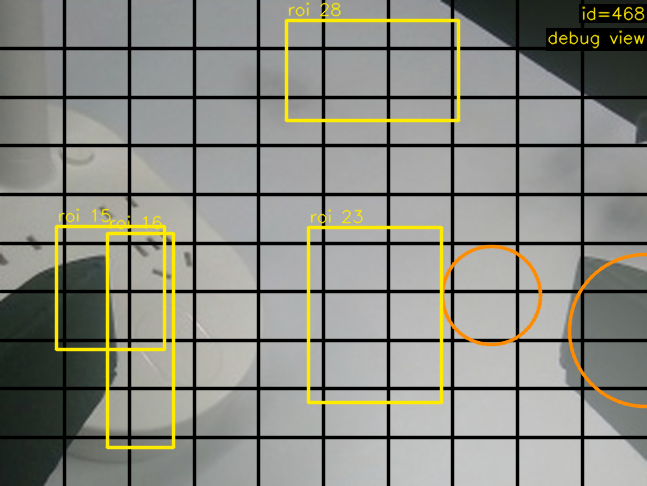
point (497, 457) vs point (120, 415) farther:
point (497, 457)
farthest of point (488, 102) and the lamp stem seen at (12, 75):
point (488, 102)
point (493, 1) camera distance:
84.3 centimetres
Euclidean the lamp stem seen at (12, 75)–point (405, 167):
26.4 centimetres
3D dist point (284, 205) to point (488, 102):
29.3 centimetres
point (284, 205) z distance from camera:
29.1 centimetres
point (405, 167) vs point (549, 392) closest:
point (549, 392)
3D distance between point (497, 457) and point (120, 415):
17.3 centimetres
